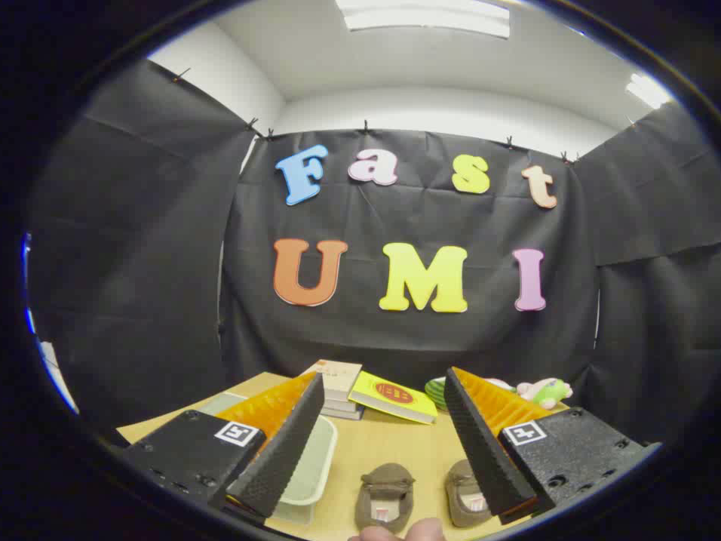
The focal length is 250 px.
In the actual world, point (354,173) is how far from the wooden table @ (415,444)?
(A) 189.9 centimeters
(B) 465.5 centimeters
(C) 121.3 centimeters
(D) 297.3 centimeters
C
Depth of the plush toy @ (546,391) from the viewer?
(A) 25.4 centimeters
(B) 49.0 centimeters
B
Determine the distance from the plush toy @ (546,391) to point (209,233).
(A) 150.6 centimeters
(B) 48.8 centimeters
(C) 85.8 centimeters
A
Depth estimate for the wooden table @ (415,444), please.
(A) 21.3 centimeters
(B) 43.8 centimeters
B
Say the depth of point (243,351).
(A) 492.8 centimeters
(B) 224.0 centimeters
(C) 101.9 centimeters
C
